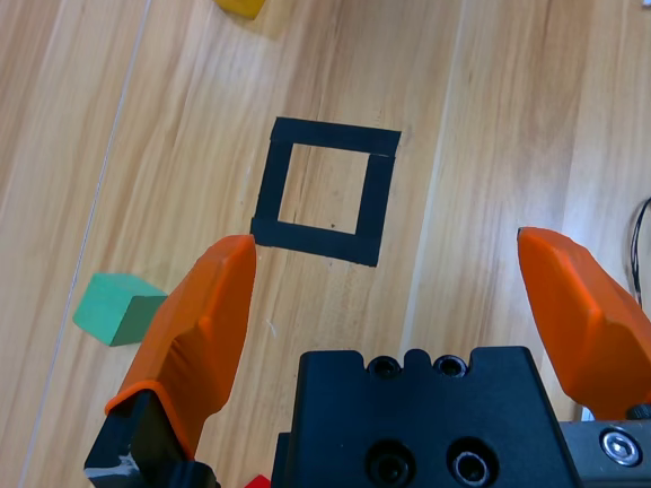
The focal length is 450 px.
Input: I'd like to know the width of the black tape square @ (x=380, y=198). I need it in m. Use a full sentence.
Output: From the image, the width of the black tape square @ (x=380, y=198) is estimated at 0.100 m.
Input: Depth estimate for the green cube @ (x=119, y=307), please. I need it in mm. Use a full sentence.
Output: The green cube @ (x=119, y=307) is at a depth of 315 mm.
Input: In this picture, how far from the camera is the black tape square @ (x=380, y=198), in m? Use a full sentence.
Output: The black tape square @ (x=380, y=198) has a depth from the camera of 0.325 m.
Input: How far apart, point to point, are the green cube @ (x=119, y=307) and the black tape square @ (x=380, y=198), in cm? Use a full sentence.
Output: The direct distance between the green cube @ (x=119, y=307) and the black tape square @ (x=380, y=198) works out to 20.3 cm.
